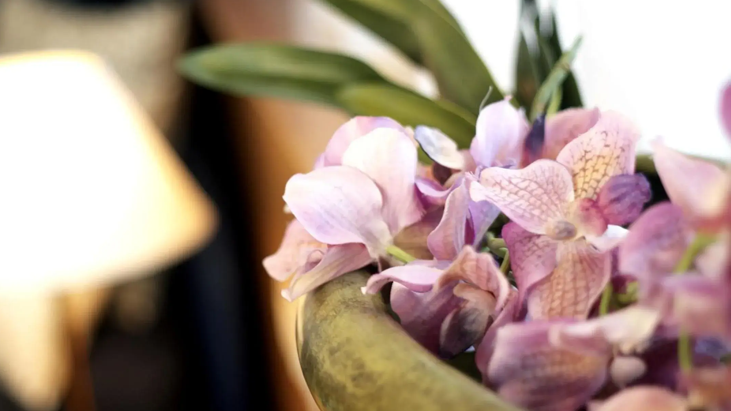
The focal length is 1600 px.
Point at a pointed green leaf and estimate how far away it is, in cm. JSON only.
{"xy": [275, 70], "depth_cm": 82.3}
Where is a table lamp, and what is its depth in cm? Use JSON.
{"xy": [65, 237], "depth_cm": 126.7}
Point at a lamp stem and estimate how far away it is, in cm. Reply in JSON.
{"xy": [79, 390], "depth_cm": 143.0}
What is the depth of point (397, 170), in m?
0.690
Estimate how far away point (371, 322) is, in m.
0.671
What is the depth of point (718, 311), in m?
0.613
